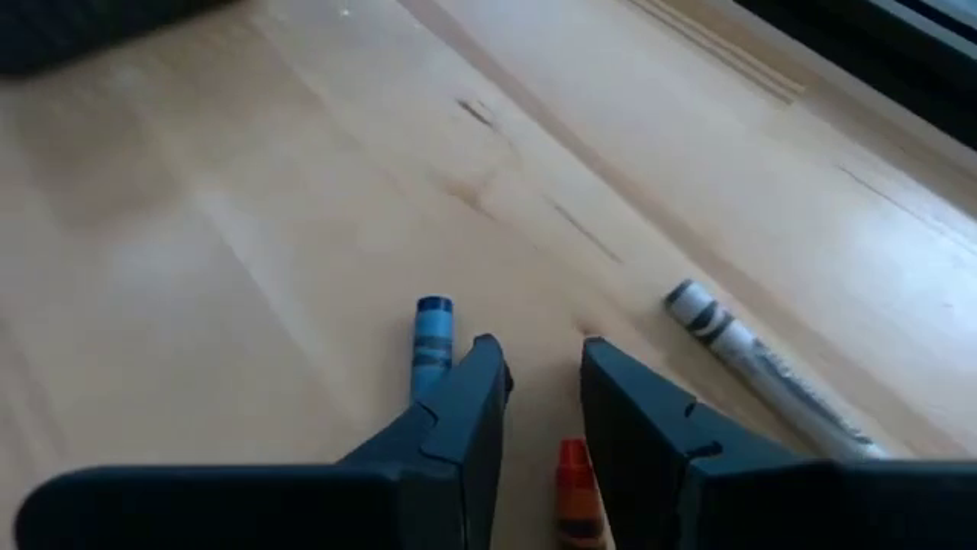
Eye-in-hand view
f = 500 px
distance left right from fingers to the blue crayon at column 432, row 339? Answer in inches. Left 0.9in.
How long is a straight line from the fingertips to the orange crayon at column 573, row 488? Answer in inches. Roughly 1.2in.
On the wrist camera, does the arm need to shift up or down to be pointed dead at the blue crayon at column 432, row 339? Up.
